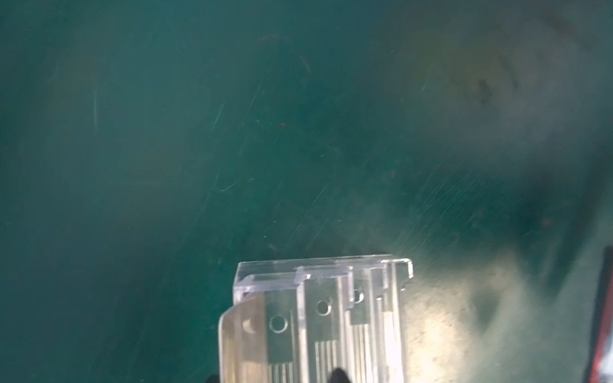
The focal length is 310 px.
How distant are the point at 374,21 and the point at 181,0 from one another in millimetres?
127

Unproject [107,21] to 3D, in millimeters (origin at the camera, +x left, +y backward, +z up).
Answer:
(124, -183, 99)

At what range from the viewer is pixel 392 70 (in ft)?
0.714

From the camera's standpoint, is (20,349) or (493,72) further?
(493,72)

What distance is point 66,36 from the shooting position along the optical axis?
17.8cm

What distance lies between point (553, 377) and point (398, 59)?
0.726 feet

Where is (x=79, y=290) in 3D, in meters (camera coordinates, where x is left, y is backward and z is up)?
(0.133, -0.169, -0.054)

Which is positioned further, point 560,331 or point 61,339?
point 560,331

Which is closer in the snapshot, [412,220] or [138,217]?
[138,217]

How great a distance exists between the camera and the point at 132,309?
17.4cm

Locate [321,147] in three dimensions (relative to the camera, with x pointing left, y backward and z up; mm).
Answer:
(-8, -204, 26)

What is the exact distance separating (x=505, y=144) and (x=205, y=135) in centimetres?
20.1

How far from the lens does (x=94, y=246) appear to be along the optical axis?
0.566 ft

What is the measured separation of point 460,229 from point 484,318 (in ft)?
0.184

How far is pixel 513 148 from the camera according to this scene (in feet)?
0.755

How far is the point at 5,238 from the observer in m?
0.163

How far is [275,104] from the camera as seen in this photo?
0.200m

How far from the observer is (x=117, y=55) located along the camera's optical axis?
183mm

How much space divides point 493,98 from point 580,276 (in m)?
0.126

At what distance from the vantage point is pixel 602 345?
23.1 centimetres

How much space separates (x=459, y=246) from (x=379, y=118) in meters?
0.094
